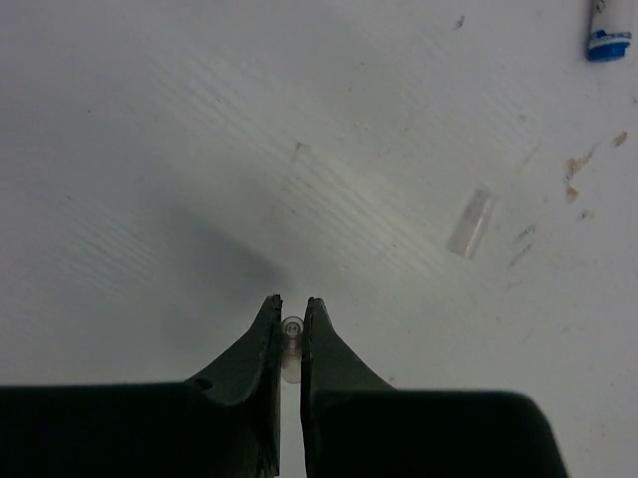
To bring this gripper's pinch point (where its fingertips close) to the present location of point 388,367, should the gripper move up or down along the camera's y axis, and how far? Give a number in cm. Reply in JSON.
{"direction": "down", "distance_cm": 3.9}

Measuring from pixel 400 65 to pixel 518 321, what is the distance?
0.473 feet

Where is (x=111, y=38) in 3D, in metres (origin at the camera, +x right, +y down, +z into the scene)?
(-0.081, -0.077, 0.145)

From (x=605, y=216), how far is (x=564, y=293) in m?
0.046

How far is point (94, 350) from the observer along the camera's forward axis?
6.50 inches

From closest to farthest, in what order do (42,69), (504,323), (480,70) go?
1. (42,69)
2. (480,70)
3. (504,323)

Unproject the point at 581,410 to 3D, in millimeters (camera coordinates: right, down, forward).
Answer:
(152, 100, 228)

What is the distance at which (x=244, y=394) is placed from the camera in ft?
0.218

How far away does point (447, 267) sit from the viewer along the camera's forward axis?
0.630 ft

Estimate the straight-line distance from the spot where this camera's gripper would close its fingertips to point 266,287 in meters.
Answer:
0.033

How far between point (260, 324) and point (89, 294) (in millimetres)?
92

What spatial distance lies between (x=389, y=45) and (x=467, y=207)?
0.082 meters

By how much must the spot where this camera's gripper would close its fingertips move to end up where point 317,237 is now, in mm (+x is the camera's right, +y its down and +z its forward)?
(5, -26, 27)

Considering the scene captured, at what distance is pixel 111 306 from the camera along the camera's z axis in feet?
0.535

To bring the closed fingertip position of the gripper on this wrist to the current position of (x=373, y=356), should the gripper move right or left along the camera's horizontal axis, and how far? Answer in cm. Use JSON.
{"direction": "right", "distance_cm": 3.2}

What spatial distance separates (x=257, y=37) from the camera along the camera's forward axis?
155 millimetres

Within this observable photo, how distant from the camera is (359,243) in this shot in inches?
7.09

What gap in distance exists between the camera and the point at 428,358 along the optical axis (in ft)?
0.655

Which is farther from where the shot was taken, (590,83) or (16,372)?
(590,83)

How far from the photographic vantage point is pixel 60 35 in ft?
0.463

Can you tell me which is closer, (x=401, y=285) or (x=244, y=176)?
(x=244, y=176)

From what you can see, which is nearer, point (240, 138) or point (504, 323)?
point (240, 138)

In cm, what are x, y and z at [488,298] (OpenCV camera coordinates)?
(8.5, 2.9, 20.0)

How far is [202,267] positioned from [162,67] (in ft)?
0.268

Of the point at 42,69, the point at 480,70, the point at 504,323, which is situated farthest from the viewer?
the point at 504,323

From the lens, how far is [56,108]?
145 millimetres
